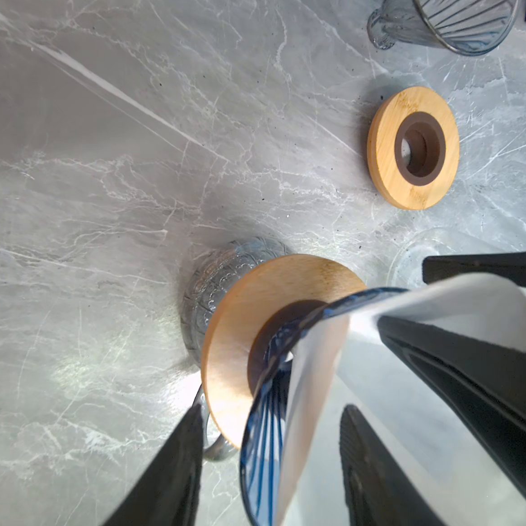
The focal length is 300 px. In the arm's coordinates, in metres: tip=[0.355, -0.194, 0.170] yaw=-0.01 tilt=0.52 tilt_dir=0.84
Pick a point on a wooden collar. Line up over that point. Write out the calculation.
Wooden collar: pixel (249, 322)
Where the gripper would land: (233, 358)
Error right in the image ≈ 0.008 m
Error up in the image ≈ 0.015 m
Image right, in the arm's axes = (cos(yaw), sin(yaw)) = (cos(-0.01), sin(-0.01)) = (1.000, -0.010)
Image up, in the arm's axes = (-sin(yaw), cos(yaw)) = (0.010, 1.000)
Move = error right * image right + error up * image up = 0.008 * (1.000, -0.010) + 0.015 * (0.010, 1.000) = (0.008, 0.015) m
Goal = tip + move = (0.355, -0.194) + (0.008, 0.015) = (0.363, -0.179) m
Distance to move = sqrt(0.008^2 + 0.015^2) = 0.017 m
Lined up before moving (within 0.02 m)? 0.017 < 0.02, so yes
